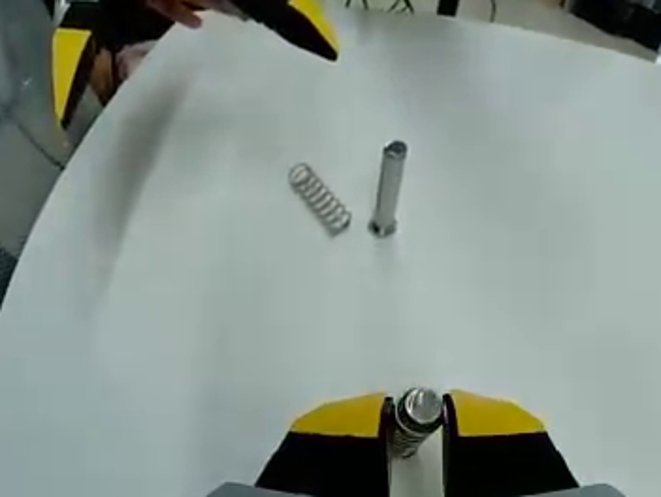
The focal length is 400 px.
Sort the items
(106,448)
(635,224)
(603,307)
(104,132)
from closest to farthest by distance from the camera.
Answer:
(106,448) → (603,307) → (635,224) → (104,132)

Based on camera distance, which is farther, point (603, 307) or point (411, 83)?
point (411, 83)

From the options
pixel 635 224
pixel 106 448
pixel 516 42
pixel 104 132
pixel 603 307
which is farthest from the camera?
pixel 516 42

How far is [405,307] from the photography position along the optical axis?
0.197 meters

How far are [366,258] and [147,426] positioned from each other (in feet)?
0.466

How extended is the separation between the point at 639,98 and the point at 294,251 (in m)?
0.514

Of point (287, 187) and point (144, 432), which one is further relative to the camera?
point (287, 187)

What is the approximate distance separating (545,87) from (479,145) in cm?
18.1

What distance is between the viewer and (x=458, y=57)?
413 millimetres

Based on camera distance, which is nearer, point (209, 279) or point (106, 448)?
point (106, 448)

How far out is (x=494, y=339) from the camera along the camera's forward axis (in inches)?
7.20

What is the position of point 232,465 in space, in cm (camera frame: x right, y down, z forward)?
(-4.4, 8.9, 14.5)

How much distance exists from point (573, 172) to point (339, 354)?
0.240 meters

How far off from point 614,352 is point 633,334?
2.3 cm

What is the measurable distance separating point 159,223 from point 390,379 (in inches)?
6.35

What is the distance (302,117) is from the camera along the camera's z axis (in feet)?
1.007

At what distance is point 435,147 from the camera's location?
11.27 inches

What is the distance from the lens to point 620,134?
32.5 cm

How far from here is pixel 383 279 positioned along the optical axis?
20.8 centimetres

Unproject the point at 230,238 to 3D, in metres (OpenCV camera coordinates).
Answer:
(-0.057, -0.005, 0.224)

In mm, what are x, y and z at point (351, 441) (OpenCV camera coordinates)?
(3, 44, 84)

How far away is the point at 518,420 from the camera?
8.4 cm

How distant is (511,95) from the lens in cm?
35.6
